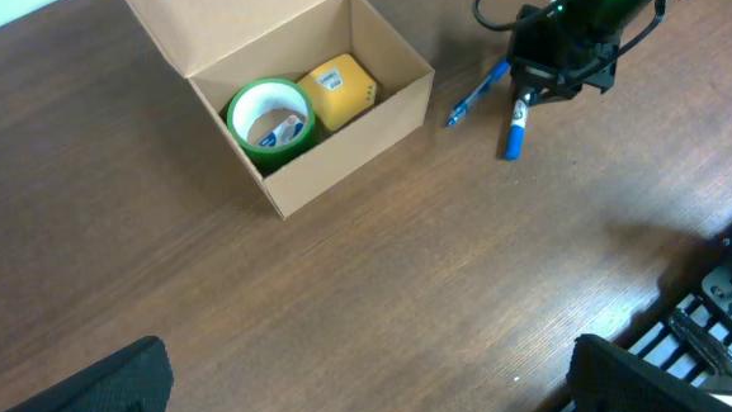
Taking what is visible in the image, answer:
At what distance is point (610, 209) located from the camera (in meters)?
0.440

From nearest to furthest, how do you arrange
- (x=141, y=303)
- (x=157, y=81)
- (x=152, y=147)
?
(x=141, y=303) < (x=152, y=147) < (x=157, y=81)

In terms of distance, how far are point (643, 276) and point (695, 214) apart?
9.9cm

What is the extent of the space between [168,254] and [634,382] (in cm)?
44.1

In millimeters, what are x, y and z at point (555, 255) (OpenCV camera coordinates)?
(198, 52, 424)

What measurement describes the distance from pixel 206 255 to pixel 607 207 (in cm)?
43.2

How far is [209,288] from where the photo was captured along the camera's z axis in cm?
41.8

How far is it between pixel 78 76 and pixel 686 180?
0.728 m

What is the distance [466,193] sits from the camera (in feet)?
1.473

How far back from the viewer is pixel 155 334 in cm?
40.4

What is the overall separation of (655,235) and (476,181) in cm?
19.8

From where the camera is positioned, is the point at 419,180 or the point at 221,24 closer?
the point at 221,24

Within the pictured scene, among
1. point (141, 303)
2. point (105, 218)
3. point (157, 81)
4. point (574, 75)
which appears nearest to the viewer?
point (574, 75)

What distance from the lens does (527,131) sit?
0.474 meters

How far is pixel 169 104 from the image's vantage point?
49.3 cm

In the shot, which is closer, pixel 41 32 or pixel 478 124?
pixel 478 124

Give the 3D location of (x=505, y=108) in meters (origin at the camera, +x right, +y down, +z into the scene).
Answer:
(0.165, -0.116, 0.485)

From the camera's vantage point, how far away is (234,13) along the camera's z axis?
399mm

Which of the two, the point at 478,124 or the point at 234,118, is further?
the point at 478,124

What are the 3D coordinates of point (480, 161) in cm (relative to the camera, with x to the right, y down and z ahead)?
(12.8, -5.0, 46.1)

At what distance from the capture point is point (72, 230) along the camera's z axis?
1.450 feet

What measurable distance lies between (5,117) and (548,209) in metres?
0.634

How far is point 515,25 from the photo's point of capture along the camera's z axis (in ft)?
1.298
